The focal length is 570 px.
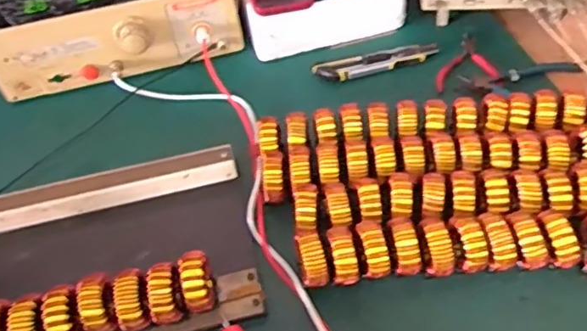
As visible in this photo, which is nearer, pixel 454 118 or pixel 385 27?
pixel 454 118

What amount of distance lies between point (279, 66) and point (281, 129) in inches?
7.23

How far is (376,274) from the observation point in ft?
1.667

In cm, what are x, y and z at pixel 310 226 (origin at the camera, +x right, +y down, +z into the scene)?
(1.5, 5.6, 52.5)

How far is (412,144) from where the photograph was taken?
585 mm

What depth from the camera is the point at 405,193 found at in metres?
0.535

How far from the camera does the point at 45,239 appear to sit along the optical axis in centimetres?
60.2

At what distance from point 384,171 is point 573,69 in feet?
1.005

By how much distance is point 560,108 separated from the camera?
0.597 meters

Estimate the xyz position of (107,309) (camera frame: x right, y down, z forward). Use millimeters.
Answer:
(-154, 119, 479)

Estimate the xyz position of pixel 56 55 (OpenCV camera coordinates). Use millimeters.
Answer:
(-292, -136, 724)

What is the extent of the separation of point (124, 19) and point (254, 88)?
0.585 feet

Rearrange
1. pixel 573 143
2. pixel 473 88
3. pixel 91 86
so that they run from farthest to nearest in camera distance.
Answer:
pixel 91 86
pixel 473 88
pixel 573 143

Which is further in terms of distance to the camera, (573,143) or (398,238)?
(573,143)

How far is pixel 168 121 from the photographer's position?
2.350 feet

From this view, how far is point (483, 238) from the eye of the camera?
492mm

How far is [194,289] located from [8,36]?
41.7cm

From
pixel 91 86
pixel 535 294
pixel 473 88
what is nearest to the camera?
pixel 535 294

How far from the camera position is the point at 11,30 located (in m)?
0.688

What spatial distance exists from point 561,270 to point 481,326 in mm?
95

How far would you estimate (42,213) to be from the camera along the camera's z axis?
0.595 meters

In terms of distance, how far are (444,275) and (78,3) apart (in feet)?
1.692

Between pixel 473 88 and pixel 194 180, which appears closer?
pixel 194 180
